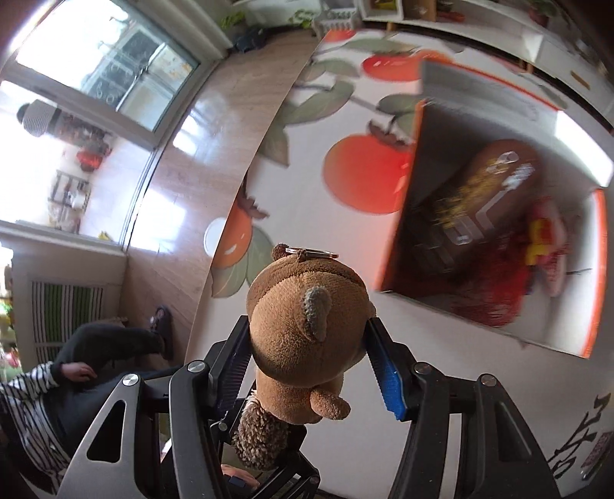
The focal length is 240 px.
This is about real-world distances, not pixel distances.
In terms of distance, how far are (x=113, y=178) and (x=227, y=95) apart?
4.592 feet

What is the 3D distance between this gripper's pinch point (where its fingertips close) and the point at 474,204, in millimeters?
149

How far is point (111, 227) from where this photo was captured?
1.41 meters

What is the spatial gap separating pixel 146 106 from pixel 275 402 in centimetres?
186.3

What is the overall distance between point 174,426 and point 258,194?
0.30m

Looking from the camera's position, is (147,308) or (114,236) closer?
(147,308)

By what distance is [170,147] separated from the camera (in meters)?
1.25

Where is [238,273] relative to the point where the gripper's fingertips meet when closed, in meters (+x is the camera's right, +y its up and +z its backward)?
(-0.094, 0.017, -0.180)

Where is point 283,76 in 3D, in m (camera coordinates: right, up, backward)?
(-0.131, 1.001, -1.002)

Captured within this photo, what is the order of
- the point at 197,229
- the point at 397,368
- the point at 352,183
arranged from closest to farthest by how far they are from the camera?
the point at 397,368 < the point at 352,183 < the point at 197,229

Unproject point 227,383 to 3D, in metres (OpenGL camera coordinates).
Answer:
(-0.029, -0.046, -0.075)

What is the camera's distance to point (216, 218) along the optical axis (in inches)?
39.59

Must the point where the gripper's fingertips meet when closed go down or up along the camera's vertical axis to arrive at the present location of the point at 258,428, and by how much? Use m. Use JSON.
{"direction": "down", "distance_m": 0.067}

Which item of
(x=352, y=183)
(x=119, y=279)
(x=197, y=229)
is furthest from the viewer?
(x=119, y=279)

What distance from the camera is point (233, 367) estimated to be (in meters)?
0.08

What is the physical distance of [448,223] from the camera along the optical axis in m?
0.15

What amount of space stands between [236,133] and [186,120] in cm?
58.5

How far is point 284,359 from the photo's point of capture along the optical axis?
0.09 meters

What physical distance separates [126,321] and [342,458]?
1.60 meters

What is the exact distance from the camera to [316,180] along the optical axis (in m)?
0.29

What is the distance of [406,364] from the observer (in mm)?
81

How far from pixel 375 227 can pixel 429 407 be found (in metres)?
0.22

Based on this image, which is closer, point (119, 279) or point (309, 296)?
point (309, 296)

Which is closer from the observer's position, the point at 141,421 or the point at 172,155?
the point at 141,421

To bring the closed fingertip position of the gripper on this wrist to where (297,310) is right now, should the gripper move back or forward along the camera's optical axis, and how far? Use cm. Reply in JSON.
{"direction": "back", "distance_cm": 3.3}

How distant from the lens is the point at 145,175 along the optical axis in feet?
4.28

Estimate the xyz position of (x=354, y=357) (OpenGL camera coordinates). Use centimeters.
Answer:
(2.3, -4.7, -10.5)
